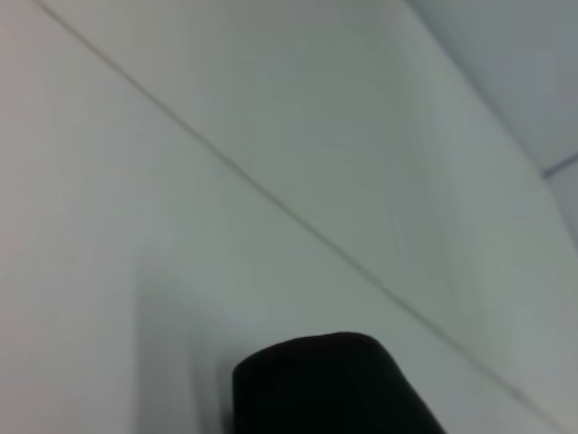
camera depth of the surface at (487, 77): 98.8 cm
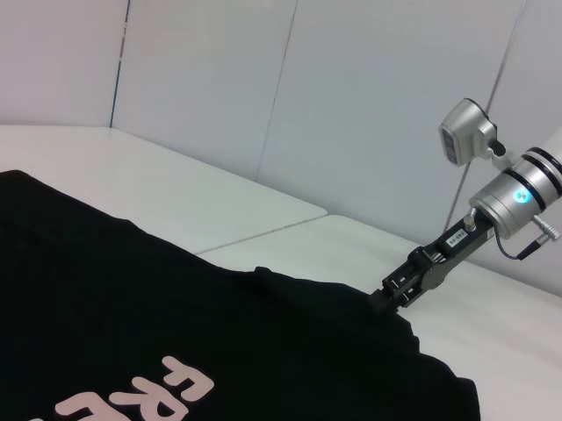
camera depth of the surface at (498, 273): 80.7 cm
